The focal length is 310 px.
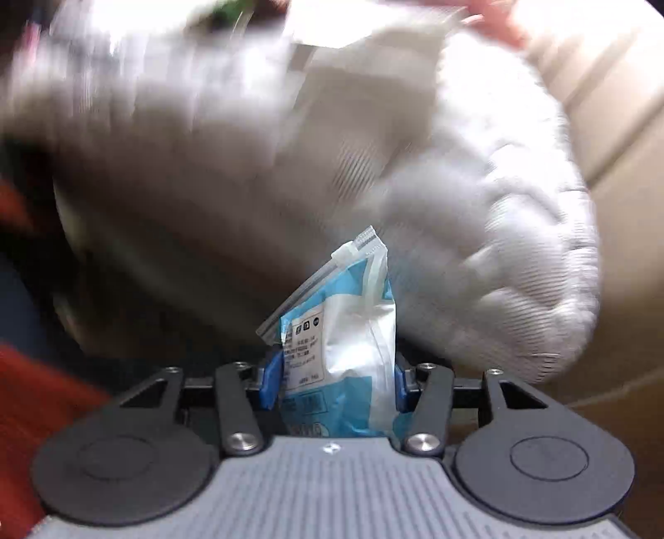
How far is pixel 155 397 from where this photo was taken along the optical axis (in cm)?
7.3

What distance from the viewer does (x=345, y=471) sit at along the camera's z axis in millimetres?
47

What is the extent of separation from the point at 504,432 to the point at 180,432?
0.224ft

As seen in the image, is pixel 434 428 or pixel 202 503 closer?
pixel 202 503

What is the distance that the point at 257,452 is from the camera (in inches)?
2.05

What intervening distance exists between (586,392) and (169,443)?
0.977 ft

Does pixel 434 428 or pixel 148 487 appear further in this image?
pixel 434 428

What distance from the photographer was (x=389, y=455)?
0.168 feet

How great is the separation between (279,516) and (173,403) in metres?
0.04

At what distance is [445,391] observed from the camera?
76 millimetres

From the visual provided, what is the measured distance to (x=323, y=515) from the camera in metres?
0.04

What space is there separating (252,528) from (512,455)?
0.05 metres

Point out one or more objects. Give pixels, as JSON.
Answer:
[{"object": "blue-and-white pouch", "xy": [347, 344]}, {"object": "quilted mattress", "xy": [477, 199]}]

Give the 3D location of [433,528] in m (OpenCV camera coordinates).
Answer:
(0.015, 0.038, 0.034)

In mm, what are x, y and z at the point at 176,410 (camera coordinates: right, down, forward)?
(-38, 32, 64)

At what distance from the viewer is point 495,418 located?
59mm

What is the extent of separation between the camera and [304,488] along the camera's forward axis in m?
0.04
